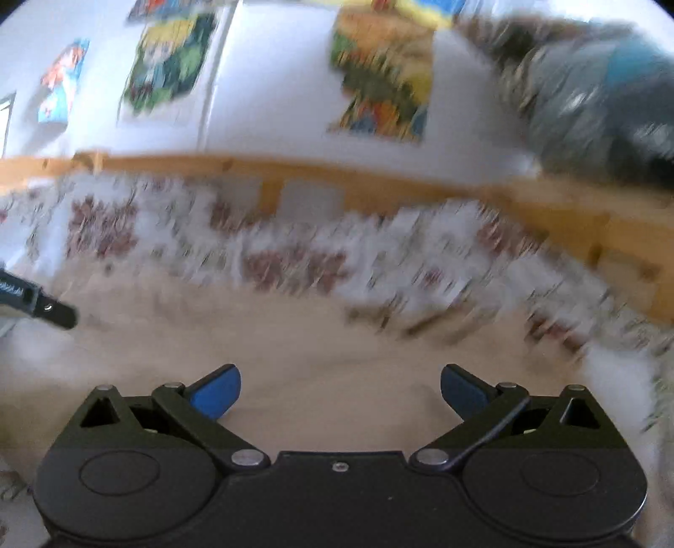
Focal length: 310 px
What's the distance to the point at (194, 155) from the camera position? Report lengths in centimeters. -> Close to 62.8 cm.
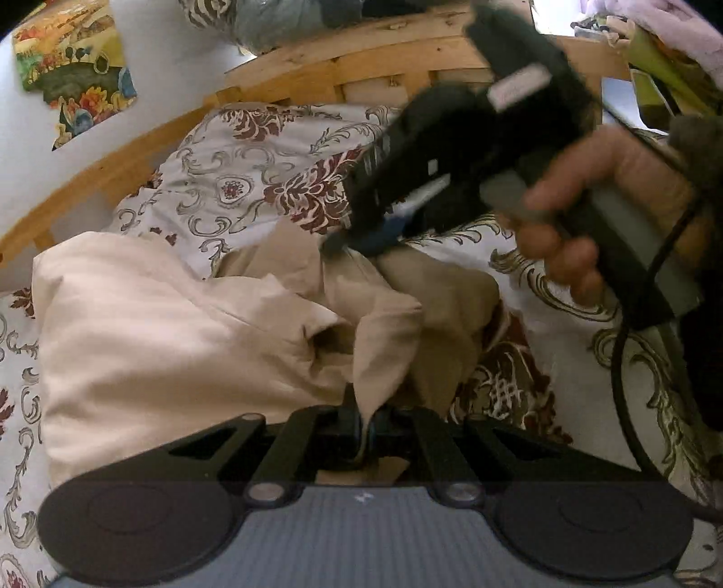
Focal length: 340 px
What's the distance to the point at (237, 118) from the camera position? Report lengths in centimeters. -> Close to 52.0 cm.
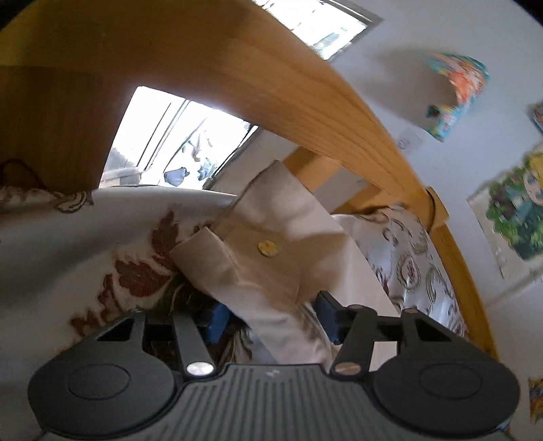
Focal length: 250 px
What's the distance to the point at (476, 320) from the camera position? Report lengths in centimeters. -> Close to 48.3 cm.
